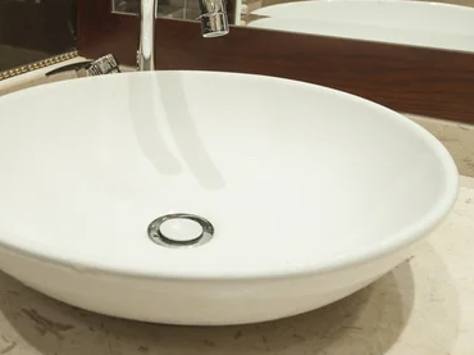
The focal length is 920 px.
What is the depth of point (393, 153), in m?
0.791
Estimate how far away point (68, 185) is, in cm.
85.9
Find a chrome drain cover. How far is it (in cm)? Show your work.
Pixel: (181, 231)
Edges: (149, 231), (214, 230)
Apparent size = sqrt((214 - 149)^2 + (231 - 230)^2) = 65 px
Physical size: about 5.8 cm
Depth = focal length * physical size / apparent size = 920 * 5.8 / 65 = 82.1 cm
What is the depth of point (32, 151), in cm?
86.8
